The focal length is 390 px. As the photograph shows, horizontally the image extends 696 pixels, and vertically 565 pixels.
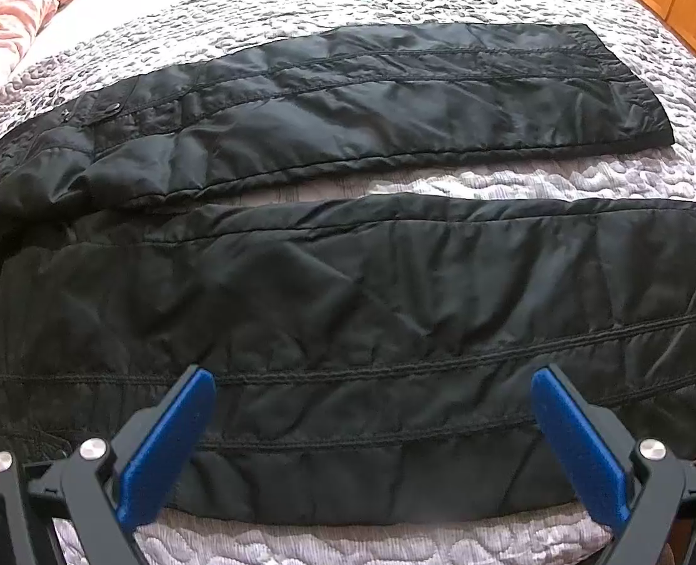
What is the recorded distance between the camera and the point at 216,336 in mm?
234

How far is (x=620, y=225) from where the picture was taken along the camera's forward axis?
23.1cm

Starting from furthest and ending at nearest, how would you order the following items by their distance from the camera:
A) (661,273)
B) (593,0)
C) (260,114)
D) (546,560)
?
(593,0), (260,114), (661,273), (546,560)

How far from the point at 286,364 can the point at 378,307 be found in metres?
0.065

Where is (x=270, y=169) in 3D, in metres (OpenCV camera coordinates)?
(-0.057, -0.081, 0.266)

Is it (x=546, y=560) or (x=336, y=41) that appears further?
(x=336, y=41)

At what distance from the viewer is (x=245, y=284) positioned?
0.785ft

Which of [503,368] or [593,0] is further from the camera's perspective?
[593,0]

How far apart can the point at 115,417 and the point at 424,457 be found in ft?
0.675

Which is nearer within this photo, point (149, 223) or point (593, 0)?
point (149, 223)

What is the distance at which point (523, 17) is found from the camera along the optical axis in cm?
37.4

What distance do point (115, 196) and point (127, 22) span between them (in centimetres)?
50.5

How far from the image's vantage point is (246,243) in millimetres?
245

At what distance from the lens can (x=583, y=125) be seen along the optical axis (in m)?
0.273

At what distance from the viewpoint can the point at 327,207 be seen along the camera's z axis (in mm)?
250

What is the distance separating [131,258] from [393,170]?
21.0cm

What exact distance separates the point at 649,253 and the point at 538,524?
0.207m

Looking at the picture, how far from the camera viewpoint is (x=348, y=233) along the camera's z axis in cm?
24.4

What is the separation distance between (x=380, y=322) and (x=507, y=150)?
6.79 inches

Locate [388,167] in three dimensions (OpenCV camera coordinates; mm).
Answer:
(29, -85, 272)

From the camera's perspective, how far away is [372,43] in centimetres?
32.2

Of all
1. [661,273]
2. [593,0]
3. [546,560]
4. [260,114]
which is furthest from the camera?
[593,0]

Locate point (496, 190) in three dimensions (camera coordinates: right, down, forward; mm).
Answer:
(110, -68, 265)
